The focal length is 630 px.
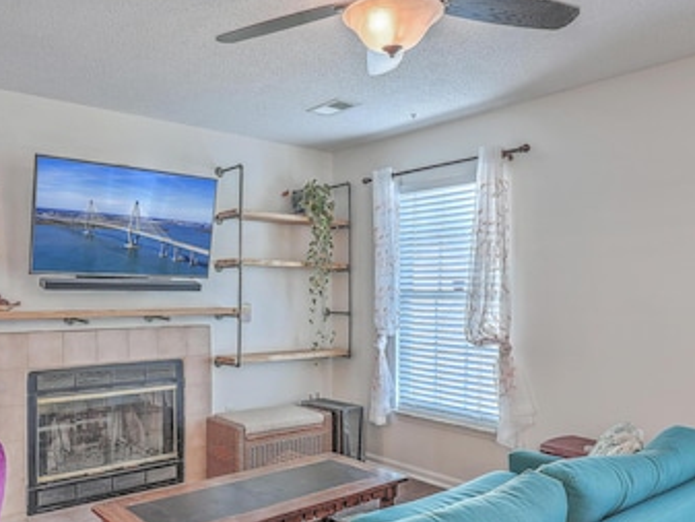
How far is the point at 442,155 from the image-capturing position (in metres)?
4.38

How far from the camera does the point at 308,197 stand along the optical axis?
15.1ft

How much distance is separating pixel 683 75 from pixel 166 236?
2897 mm

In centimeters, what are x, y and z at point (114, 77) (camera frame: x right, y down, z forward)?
(-124, -97, 327)

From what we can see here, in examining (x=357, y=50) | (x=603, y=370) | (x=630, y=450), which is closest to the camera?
(x=630, y=450)

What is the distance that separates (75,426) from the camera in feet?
11.8

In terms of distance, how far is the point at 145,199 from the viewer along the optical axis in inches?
146

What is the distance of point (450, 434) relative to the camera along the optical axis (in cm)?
427

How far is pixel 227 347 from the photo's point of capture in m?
4.42

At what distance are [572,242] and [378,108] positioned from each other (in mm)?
1377

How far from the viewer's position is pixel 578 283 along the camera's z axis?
3.72m

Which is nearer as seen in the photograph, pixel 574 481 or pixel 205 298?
pixel 574 481

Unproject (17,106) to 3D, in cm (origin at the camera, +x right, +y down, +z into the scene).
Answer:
(-191, -89, 348)

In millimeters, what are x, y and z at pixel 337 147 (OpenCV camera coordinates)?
(-106, -881, 5032)

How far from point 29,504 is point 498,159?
3.44 metres

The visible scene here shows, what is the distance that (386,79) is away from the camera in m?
3.46

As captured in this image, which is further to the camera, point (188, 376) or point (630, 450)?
point (188, 376)

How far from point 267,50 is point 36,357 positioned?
7.06 ft

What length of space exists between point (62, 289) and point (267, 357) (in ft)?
4.92

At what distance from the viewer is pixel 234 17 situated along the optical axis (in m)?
2.63

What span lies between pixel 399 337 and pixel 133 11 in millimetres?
2888

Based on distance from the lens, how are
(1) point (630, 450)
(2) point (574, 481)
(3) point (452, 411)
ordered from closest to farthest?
(2) point (574, 481) < (1) point (630, 450) < (3) point (452, 411)

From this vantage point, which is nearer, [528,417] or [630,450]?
[630,450]
